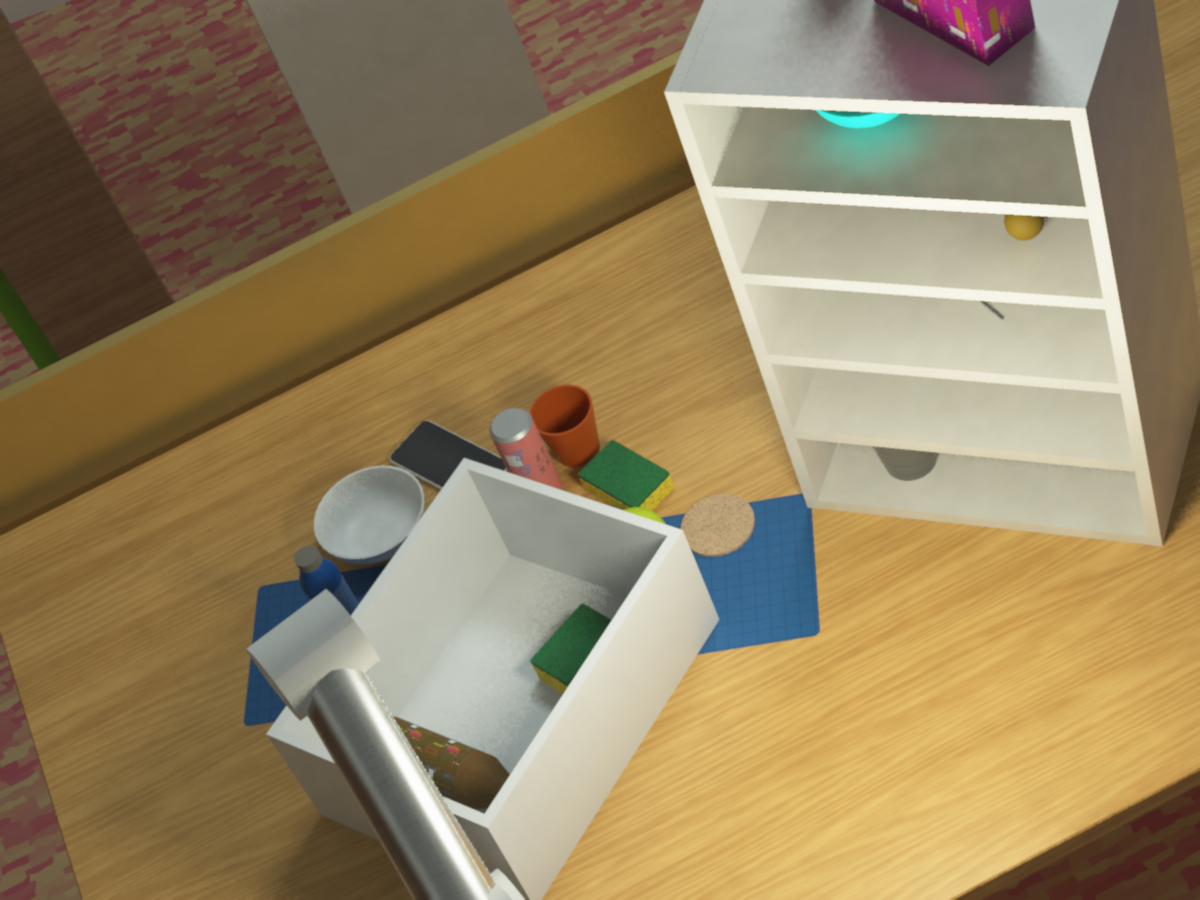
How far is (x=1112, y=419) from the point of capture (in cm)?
272.4

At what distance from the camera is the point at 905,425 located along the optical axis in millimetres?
2796

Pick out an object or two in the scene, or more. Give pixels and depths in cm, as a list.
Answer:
- cup (567, 424): 310.6 cm
- sponge (569, 647): 286.2 cm

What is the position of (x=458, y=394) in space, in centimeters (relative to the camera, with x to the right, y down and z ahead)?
(-17.9, -7.0, 321.6)

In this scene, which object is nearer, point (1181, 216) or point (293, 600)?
point (1181, 216)

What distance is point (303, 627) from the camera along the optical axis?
222.1cm

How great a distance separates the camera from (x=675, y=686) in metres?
2.838

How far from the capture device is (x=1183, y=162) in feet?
10.264

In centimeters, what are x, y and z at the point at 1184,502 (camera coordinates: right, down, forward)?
(64.6, 5.8, 281.0)

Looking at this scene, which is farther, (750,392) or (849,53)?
(750,392)

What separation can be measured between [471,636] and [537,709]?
14.3cm

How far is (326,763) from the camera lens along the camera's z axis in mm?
2703

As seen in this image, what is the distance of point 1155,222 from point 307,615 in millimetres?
978

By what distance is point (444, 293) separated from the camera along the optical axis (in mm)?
3338

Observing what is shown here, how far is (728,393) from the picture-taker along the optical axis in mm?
3093

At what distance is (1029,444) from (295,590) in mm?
919

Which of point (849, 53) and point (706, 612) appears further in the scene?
point (706, 612)

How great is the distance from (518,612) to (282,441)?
0.466 metres
